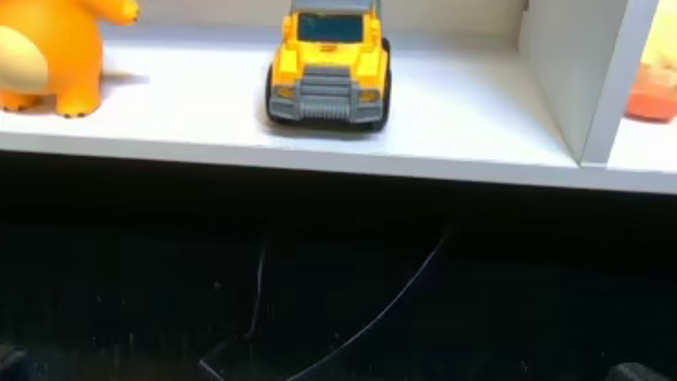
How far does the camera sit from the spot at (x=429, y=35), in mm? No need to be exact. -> 456 mm
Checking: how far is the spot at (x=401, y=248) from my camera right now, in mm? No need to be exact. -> 380 mm
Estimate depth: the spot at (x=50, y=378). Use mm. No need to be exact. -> 277 mm
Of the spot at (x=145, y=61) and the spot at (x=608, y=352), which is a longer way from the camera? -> the spot at (x=145, y=61)
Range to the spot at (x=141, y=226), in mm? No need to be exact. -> 388 mm
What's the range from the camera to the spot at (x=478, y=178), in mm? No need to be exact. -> 303 mm
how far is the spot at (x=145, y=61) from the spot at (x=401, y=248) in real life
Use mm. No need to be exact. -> 214 mm
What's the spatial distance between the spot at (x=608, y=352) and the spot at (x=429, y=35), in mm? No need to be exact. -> 254 mm
